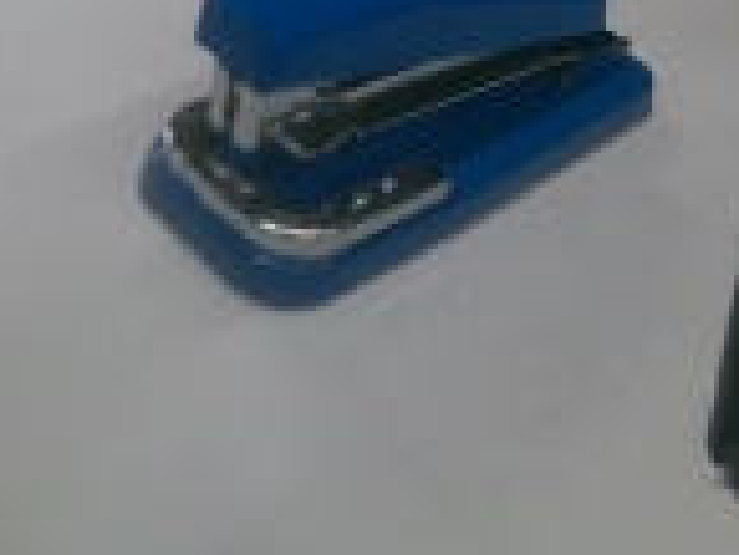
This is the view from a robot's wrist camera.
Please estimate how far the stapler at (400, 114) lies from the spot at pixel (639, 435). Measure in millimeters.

80mm.

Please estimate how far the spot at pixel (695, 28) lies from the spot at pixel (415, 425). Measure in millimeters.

182mm.

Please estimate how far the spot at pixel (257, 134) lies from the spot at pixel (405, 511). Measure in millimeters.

79mm.

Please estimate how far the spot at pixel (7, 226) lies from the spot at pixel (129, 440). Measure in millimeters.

64mm.

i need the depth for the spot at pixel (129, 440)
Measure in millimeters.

203mm.

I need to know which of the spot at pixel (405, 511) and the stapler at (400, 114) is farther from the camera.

The stapler at (400, 114).

